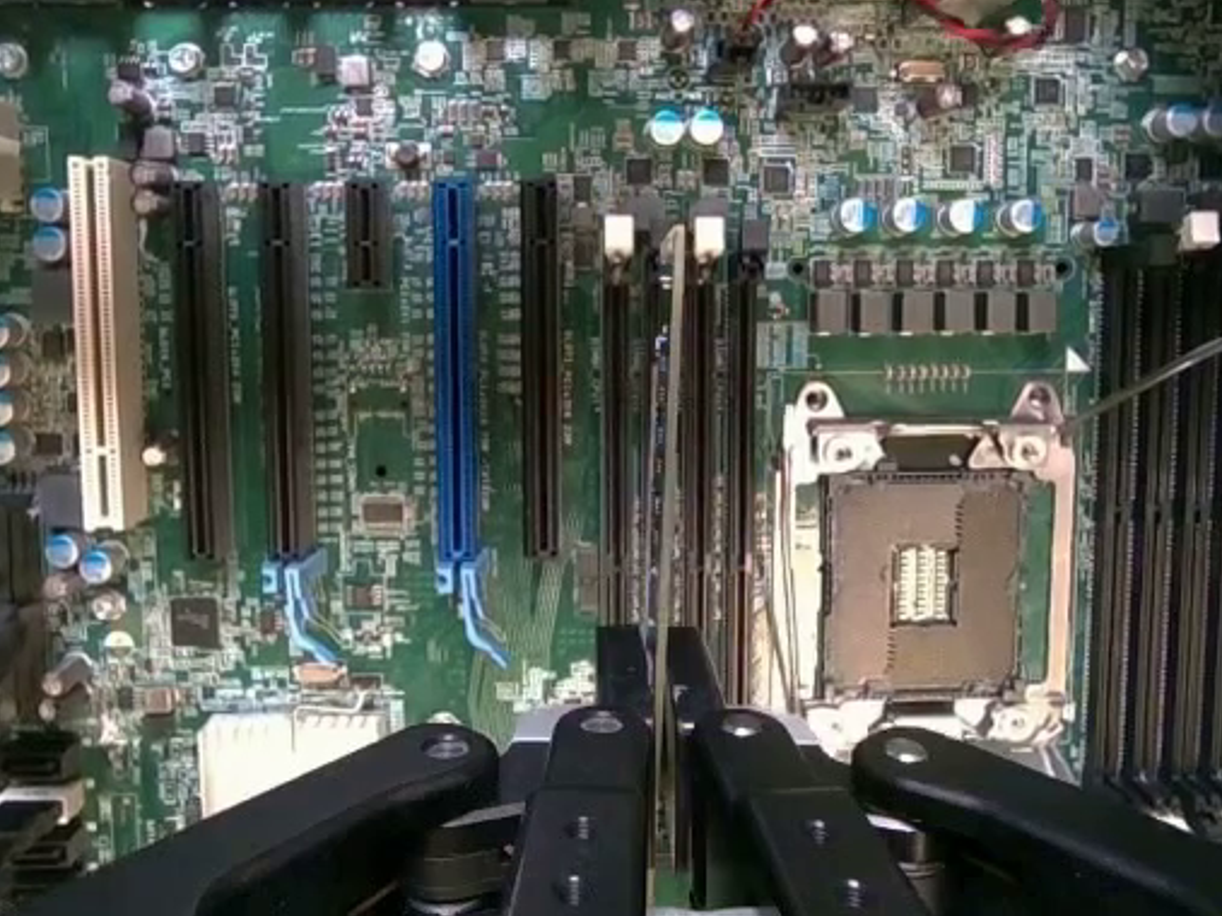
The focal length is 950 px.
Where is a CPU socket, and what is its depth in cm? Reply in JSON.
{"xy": [919, 579], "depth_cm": 23.9}
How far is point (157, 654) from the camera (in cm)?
23.7
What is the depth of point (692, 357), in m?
0.23
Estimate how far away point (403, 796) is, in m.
0.10
